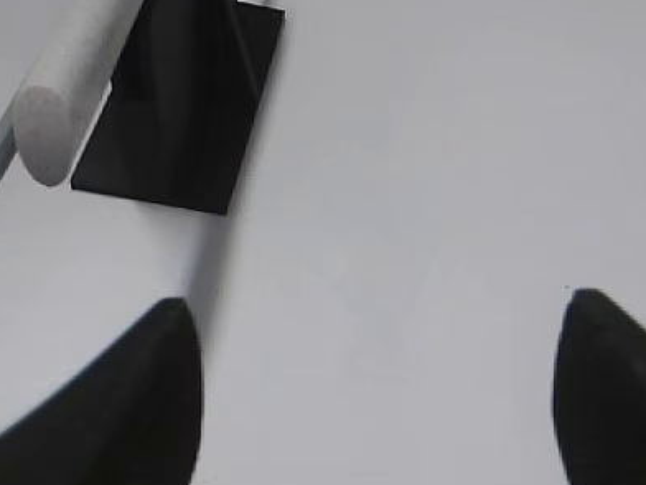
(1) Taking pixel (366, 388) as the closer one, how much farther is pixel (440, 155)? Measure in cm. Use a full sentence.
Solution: The distance from the camera to pixel (440, 155) minus the distance to pixel (366, 388) comes out to 7.8 cm.
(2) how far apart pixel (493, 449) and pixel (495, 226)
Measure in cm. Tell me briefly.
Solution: The distance of pixel (493, 449) from pixel (495, 226) is about 12.0 cm.
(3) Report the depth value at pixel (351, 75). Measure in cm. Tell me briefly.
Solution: The distance between the lens and pixel (351, 75) is 47.6 cm.
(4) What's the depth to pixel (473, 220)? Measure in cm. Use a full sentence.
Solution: Seen from the camera, pixel (473, 220) lies at a depth of 42.6 cm.
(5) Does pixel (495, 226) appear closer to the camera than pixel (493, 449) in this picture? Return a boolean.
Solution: False
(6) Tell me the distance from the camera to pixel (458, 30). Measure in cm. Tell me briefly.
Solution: In camera coordinates, pixel (458, 30) has a depth of 50.6 cm.
